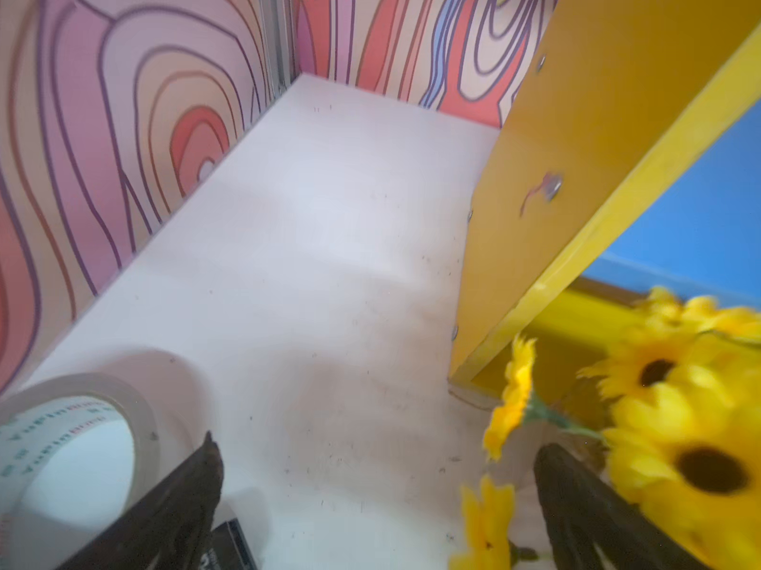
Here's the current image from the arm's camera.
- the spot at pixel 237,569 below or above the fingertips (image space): below
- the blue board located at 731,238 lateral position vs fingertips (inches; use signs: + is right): 5.6
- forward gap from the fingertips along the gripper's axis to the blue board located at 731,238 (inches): 2.3
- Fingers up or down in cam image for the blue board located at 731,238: up
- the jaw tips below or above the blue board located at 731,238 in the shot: below
